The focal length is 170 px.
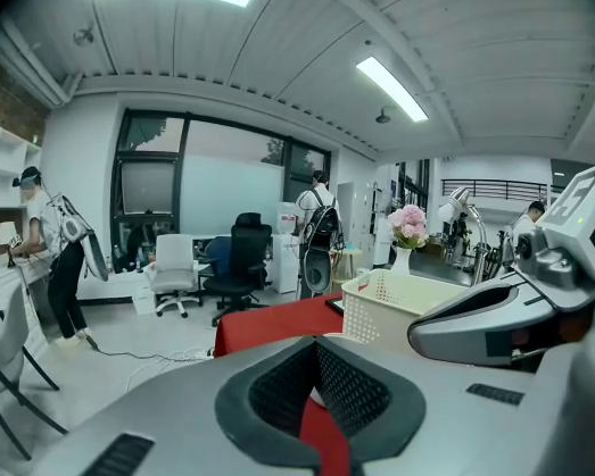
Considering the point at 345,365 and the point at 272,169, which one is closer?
the point at 345,365

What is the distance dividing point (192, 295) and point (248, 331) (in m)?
2.073

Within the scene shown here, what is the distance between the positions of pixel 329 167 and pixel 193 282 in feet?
10.075

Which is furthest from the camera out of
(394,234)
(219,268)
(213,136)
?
(213,136)

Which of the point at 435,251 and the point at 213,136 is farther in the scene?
the point at 435,251

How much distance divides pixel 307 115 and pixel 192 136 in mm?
1823

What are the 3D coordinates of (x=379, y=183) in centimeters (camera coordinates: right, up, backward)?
(193.5, 133.9, -378.8)

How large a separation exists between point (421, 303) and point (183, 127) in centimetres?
316.1

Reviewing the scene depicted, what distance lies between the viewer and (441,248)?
5131 mm

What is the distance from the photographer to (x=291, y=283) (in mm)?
2477

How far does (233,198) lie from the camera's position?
8.526 feet

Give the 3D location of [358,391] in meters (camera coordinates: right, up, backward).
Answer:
(0.029, -0.075, -0.063)

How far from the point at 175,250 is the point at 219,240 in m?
0.558

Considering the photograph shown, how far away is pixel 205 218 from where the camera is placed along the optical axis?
2.410 meters

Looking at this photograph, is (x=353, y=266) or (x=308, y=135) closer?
(x=353, y=266)

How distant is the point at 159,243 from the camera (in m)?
1.810

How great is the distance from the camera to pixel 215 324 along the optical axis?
4.974 feet

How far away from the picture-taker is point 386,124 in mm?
2453

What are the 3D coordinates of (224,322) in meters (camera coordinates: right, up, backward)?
(-0.198, -0.221, -0.414)

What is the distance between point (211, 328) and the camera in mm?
1460

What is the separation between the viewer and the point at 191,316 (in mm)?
1623

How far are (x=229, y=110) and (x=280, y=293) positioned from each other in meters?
2.747

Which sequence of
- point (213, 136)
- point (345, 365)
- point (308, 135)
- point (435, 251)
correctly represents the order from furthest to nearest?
point (435, 251), point (308, 135), point (213, 136), point (345, 365)
